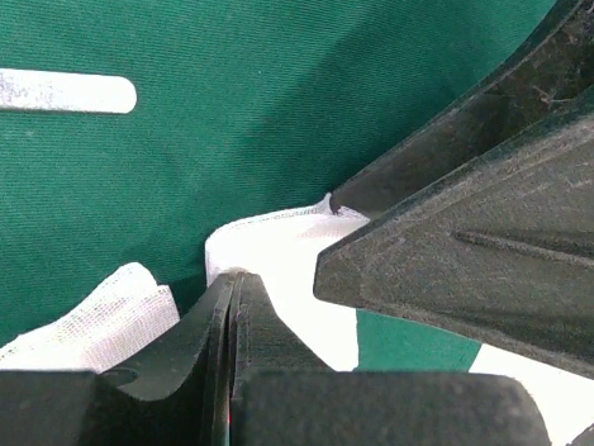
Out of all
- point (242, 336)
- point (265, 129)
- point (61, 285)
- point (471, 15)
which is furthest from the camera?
point (471, 15)

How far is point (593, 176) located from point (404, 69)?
0.262ft

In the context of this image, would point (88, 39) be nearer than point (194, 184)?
Yes

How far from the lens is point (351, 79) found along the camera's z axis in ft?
0.51

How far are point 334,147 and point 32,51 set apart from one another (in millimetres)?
90

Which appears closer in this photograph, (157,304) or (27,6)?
(27,6)

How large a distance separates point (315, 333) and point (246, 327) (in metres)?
0.07

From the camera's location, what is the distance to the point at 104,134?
11.9cm

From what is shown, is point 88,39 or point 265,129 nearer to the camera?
point 88,39

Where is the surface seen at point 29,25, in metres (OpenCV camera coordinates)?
(-0.059, -0.044, 0.105)

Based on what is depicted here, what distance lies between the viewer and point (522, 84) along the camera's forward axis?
141 mm

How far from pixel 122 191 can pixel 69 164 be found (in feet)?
0.05

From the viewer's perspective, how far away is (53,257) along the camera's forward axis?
11.9 centimetres

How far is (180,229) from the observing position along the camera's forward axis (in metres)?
0.14

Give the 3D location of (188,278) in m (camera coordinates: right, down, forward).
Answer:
(-0.031, 0.016, 0.141)

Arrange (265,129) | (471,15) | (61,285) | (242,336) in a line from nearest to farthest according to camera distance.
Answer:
(242,336) < (61,285) < (265,129) < (471,15)

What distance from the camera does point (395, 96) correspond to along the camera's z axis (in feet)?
0.55

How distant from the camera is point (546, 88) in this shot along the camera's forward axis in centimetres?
14.1

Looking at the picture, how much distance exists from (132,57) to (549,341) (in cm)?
11.6

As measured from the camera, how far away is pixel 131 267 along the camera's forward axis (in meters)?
0.13

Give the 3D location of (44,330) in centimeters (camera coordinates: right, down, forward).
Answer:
(-6.4, 2.7, 12.0)

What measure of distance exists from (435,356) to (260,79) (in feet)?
0.45

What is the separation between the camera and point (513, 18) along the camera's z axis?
0.619ft
